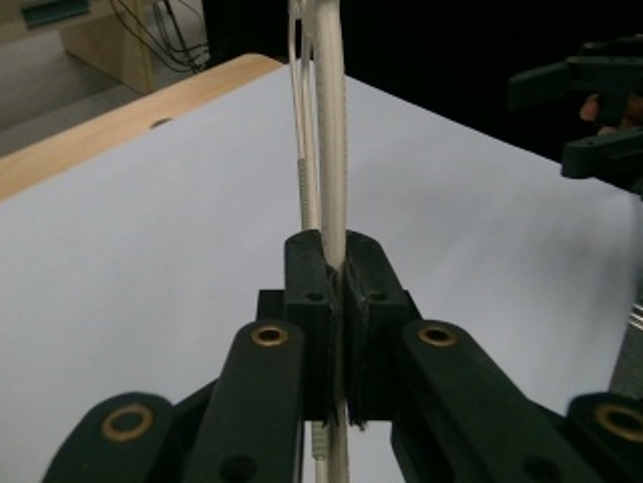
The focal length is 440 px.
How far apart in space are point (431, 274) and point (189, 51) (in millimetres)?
1751

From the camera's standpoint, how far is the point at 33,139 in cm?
136.5

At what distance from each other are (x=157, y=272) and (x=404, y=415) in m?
0.311

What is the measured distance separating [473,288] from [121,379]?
0.943ft

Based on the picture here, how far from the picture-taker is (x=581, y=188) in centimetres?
50.9

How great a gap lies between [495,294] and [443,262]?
0.164 ft

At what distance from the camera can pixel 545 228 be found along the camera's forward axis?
1.478ft

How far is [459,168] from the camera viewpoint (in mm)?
508

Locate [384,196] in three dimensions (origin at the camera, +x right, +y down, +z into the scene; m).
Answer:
(0.064, -0.047, 0.455)

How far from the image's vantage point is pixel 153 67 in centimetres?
162.8

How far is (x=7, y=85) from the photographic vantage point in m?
1.571

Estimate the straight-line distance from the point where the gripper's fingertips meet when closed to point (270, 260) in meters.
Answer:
0.265

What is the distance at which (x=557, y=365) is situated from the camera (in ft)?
1.123

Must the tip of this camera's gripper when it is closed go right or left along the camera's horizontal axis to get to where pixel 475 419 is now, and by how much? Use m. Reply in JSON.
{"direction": "right", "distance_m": 0.019}

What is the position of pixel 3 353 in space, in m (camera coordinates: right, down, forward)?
(-0.222, 0.078, 0.282)

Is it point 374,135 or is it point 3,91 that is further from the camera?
point 3,91

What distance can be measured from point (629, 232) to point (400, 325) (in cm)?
48.4

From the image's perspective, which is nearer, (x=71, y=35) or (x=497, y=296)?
(x=497, y=296)

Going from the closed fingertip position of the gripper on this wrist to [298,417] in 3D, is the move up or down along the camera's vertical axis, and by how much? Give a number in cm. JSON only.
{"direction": "down", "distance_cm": 1.7}

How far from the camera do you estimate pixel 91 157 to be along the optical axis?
0.437 meters

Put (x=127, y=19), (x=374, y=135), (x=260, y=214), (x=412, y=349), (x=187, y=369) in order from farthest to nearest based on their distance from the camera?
1. (x=127, y=19)
2. (x=374, y=135)
3. (x=260, y=214)
4. (x=187, y=369)
5. (x=412, y=349)

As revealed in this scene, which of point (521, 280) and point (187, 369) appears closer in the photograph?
point (187, 369)

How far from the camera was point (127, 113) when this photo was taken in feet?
1.755

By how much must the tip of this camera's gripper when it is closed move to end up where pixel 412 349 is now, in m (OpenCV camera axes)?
(0.014, 0.011, -0.042)

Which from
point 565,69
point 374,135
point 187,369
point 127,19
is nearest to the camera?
point 187,369

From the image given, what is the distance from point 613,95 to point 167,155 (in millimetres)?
390

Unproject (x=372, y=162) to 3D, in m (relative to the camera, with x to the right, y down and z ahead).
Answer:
(0.056, -0.089, 0.494)
